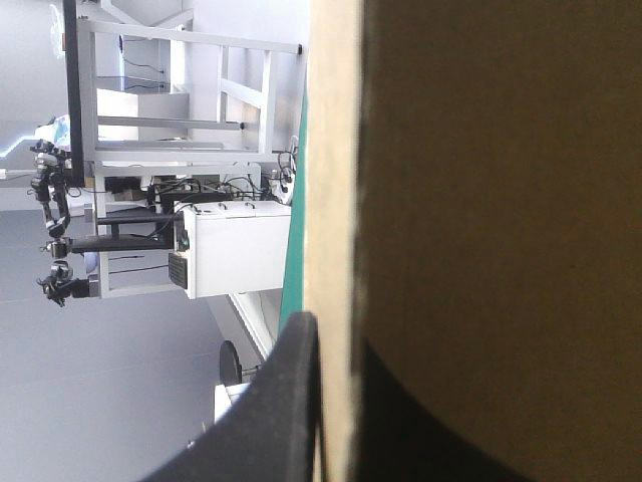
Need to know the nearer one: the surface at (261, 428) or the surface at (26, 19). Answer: surface at (261, 428)
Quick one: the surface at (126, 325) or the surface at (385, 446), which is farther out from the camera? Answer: surface at (126, 325)
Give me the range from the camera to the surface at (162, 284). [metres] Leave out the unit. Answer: 2.88
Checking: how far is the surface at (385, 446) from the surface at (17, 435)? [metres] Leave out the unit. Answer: 3.06
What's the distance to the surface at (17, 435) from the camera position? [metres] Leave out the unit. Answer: 2.50
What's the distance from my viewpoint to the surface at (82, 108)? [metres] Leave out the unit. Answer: 2.24
